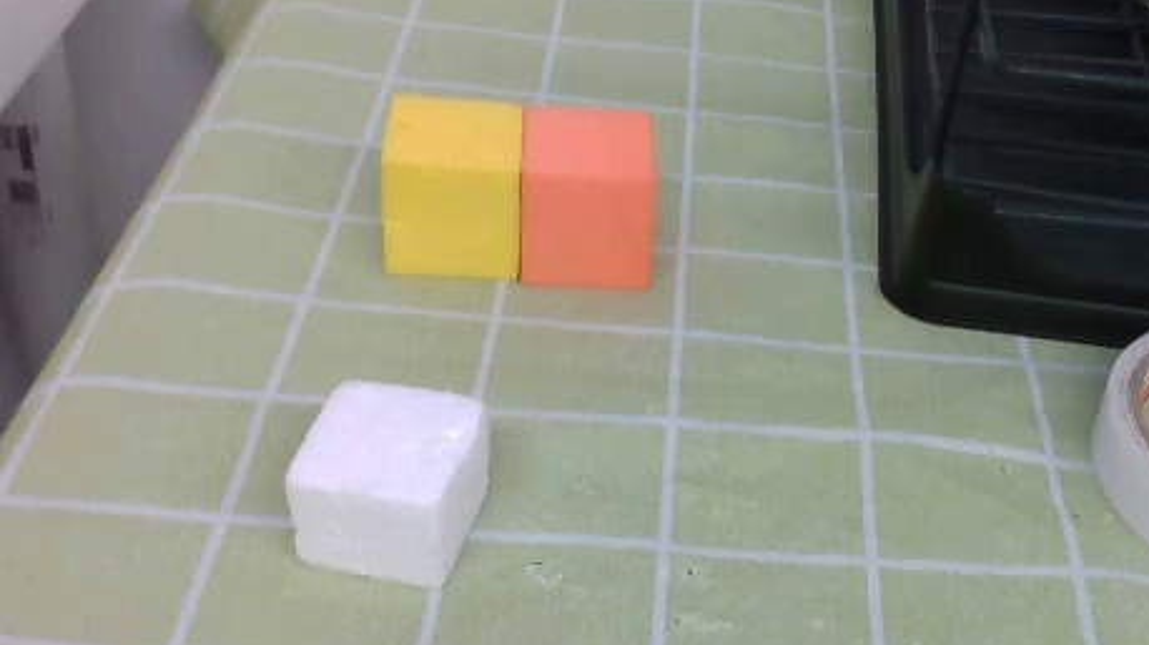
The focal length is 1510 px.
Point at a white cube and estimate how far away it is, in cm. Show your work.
Location: (390, 475)
Endpoints: (291, 462), (483, 499)
Size in the image = √((483 − 291)² + (499 − 462)²) = 196 px
Actual size ≈ 4.5 cm
Depth = focal length × actual size / size in the image = 1510 × 4.5 / 196 = 34.7 cm
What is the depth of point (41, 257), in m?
0.584
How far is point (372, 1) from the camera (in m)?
0.568
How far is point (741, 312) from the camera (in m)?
0.446
